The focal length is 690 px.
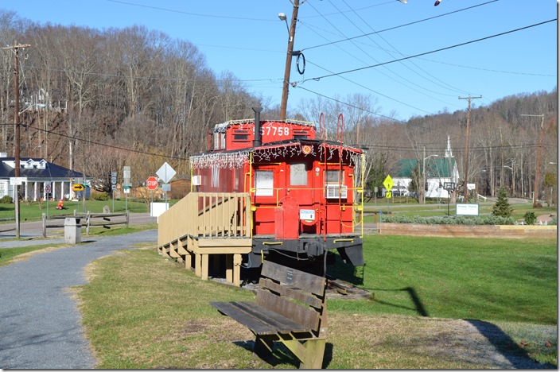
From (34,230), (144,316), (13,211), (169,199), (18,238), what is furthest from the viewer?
(169,199)

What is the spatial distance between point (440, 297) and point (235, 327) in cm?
943

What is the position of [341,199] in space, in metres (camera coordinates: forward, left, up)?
(18.31, -1.65, -0.35)

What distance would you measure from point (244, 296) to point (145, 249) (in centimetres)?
921

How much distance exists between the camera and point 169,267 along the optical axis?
725 inches

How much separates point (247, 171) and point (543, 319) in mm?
7758

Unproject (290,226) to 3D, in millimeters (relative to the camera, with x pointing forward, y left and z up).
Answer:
(16516, -259, -987)

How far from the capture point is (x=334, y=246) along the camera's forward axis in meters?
17.0

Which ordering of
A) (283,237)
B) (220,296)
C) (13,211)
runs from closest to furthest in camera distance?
(220,296) < (283,237) < (13,211)

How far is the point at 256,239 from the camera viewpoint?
16.7 metres

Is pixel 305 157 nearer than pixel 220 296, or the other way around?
pixel 220 296

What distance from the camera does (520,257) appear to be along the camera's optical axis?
83.1ft

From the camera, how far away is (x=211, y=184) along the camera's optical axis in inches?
835

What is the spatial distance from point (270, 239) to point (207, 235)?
5.66 ft

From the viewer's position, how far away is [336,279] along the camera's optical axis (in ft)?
65.4

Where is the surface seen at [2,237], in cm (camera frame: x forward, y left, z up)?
(3148, 1273, -236)

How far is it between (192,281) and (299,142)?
167 inches

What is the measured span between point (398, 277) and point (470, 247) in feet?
27.7

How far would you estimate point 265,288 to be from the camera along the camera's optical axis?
28.4ft

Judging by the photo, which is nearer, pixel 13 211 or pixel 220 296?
pixel 220 296

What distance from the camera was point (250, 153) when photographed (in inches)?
663

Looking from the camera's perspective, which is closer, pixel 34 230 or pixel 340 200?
pixel 340 200

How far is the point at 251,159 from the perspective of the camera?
16969 mm
